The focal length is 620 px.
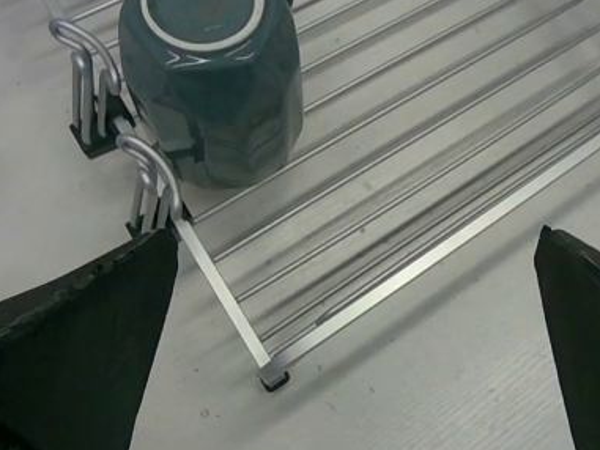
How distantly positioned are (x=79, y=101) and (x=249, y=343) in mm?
142

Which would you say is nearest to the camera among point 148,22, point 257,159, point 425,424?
point 148,22

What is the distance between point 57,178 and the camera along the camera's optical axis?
387mm

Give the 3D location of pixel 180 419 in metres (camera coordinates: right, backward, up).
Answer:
(-0.063, -0.354, -0.104)

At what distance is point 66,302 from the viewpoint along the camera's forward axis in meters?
0.112

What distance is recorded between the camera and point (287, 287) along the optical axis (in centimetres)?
37.3

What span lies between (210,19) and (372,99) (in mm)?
183

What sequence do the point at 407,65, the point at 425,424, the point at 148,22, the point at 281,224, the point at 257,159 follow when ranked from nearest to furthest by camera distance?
the point at 148,22 < the point at 257,159 < the point at 425,424 < the point at 281,224 < the point at 407,65

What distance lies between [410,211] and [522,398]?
0.426ft

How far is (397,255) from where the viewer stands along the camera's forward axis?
37.8 centimetres

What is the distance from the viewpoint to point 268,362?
27.5 centimetres

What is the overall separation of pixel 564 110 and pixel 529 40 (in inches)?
2.33

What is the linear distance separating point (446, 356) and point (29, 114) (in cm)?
29.4

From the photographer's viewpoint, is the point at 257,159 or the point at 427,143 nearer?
the point at 257,159

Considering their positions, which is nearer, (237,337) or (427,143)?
(237,337)

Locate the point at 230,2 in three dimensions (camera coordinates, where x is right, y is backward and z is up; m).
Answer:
(-0.027, -0.242, 0.088)

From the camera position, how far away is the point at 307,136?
15.63 inches

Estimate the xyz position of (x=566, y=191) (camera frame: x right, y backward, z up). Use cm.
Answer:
(17.7, -39.0, 2.2)

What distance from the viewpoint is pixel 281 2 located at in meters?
0.253

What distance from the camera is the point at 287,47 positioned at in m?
0.259

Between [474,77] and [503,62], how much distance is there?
0.026 metres

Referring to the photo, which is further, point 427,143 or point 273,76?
point 427,143

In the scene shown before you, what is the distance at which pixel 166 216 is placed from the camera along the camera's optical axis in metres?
0.299
